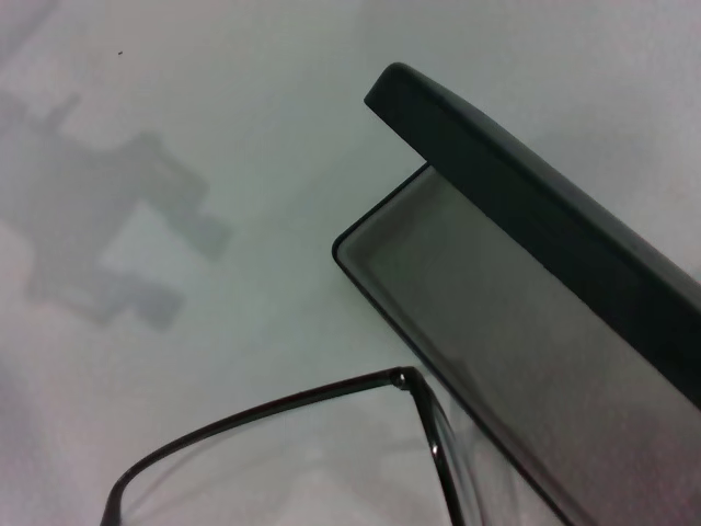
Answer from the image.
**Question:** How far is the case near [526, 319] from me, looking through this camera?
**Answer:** Roughly 9.2 in from the viewpoint.

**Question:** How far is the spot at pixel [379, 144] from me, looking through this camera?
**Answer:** Roughly 10.9 in from the viewpoint.

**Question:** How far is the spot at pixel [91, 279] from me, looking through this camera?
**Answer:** Roughly 11.3 in from the viewpoint.

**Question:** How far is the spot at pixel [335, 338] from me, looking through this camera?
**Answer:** Roughly 9.8 in from the viewpoint.

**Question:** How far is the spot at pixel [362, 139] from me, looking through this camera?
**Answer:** Roughly 11.0 in from the viewpoint.

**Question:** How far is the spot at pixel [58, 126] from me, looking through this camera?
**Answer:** Roughly 12.8 in from the viewpoint.

